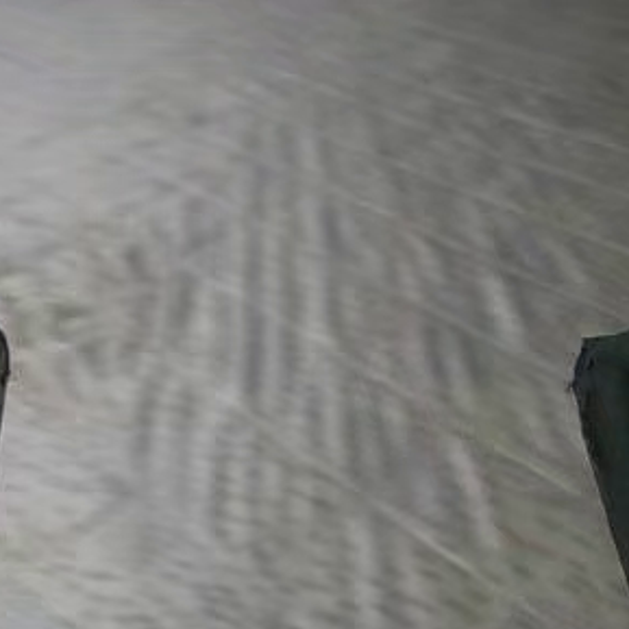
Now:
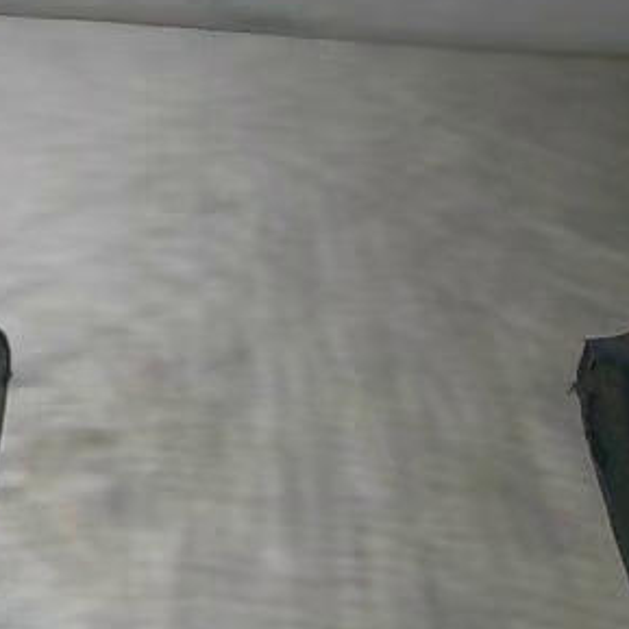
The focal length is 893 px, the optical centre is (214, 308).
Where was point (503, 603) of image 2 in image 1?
[440, 426]
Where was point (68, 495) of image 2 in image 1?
[45, 358]
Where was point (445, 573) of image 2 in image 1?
[386, 404]
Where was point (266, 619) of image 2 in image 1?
[215, 445]
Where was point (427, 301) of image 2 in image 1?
[398, 186]
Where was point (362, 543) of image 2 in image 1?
[311, 384]
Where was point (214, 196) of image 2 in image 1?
[201, 112]
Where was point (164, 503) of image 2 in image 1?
[130, 361]
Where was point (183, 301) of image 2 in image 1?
[164, 200]
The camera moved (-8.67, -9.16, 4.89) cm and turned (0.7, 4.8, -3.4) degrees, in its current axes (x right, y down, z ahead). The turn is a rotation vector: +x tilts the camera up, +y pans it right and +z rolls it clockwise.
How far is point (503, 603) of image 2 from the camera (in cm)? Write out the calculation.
Match in image 1: (440, 426)
Lens distortion: small
With the camera's turn undone = (440, 426) rotated by (-0.7, -4.8, 3.4) degrees = (355, 446)
Disparity in y = 446 − 603 = -157 px
Pixels from centre = 446 − 308 = 138 px
Depth = (focal length × move down − pixels from centre × move ahead) ÷ disparity = (893 × (-9.16) − 138 × 4.89) ÷ (-157) = (-8179.88 − 674.82) ÷ (-157) = -8854.7 ÷ (-157) = 56.4 cm
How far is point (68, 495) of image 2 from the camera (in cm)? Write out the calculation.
Match in image 1: (45, 358)
Lens distortion: small
With the camera's turn undone = (45, 358) rotated by (-0.7, -4.8, 3.4) degrees = (-37, 357)
Disparity in y = 357 − 495 = -138 px
Pixels from centre = 357 − 308 = 49 px
Depth = (focal length × move down − pixels from centre × move ahead) ÷ disparity = (893 × (-9.16) − 49 × 4.89) ÷ (-138) = (-8179.88 − 239.61) ÷ (-138) = -8419.49 ÷ (-138) = 61.0 cm
